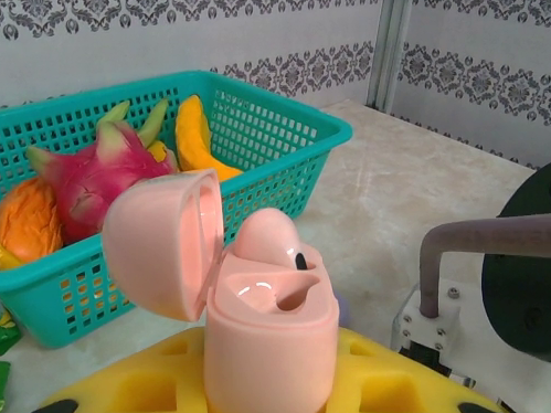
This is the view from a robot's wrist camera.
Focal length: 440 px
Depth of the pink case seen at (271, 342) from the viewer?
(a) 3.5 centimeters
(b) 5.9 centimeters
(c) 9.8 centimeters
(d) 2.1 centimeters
(b) 5.9 centimeters
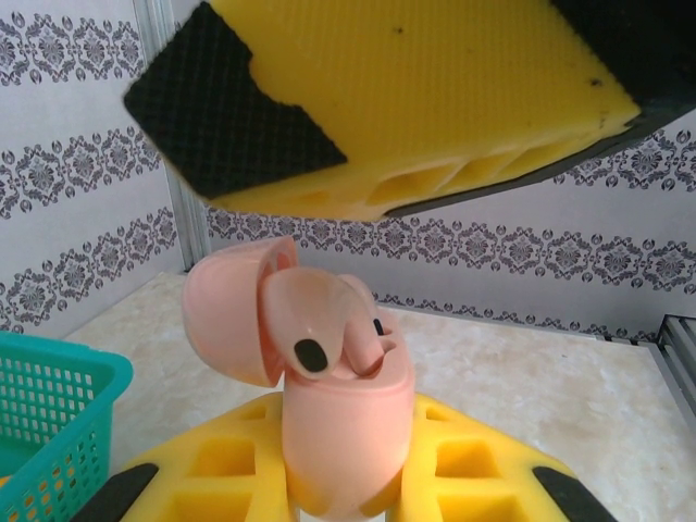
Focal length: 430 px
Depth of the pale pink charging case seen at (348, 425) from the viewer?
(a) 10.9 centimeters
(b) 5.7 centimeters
(b) 5.7 centimeters
